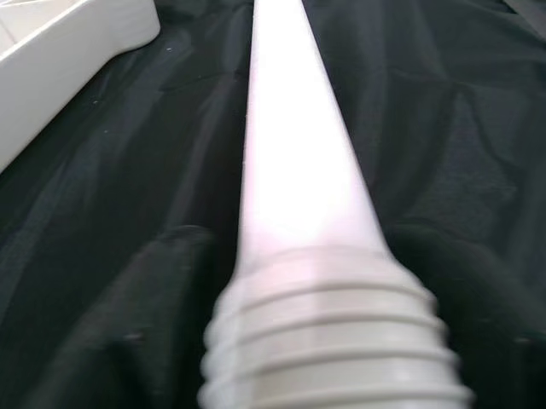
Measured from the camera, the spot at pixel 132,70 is 23 cm away.
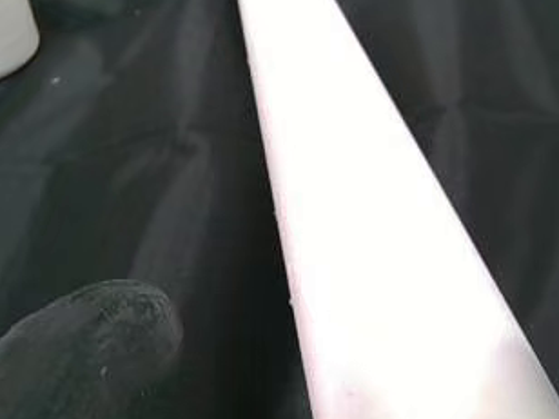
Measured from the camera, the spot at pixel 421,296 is 11 cm away.
